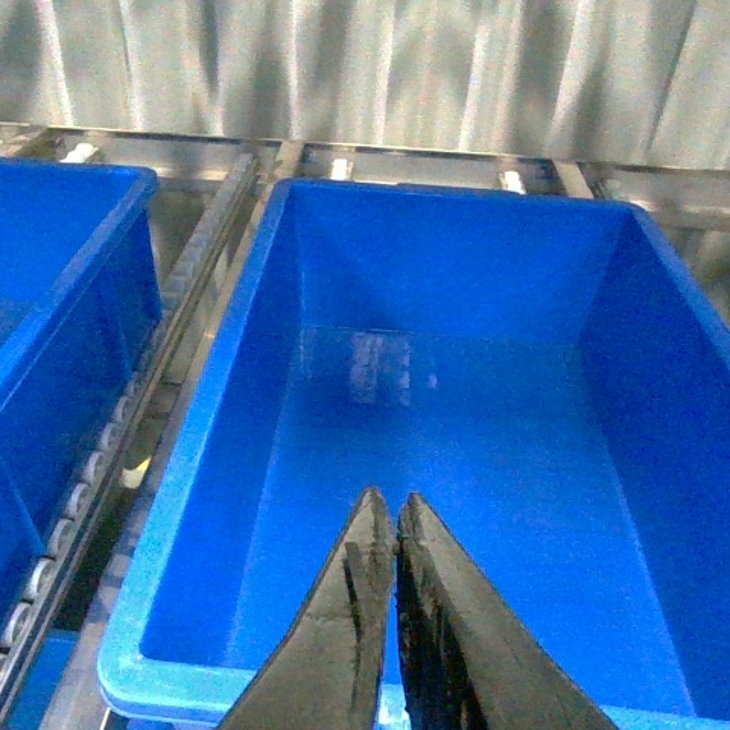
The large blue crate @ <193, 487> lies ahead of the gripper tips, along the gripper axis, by 6.8 in.
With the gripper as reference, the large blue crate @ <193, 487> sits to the left.
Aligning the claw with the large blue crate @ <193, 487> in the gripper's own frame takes 3.3 in to the left and 5.7 in down.
